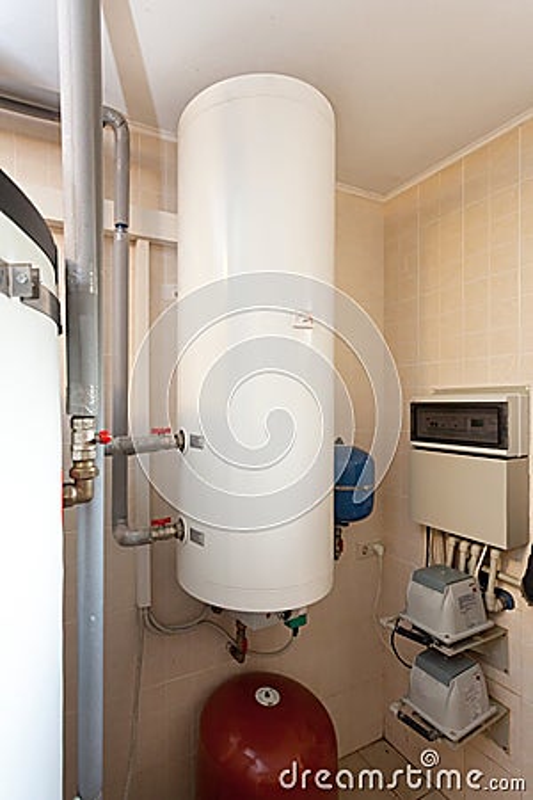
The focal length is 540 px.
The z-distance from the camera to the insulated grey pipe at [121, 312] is 153.6cm.
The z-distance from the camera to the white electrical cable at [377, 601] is 209.0cm.
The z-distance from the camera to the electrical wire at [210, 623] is 173.7cm.
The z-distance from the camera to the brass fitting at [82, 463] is 95.8cm.
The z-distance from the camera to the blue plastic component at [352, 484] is 156.2cm.
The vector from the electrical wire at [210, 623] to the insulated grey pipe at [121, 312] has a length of 101.8cm.
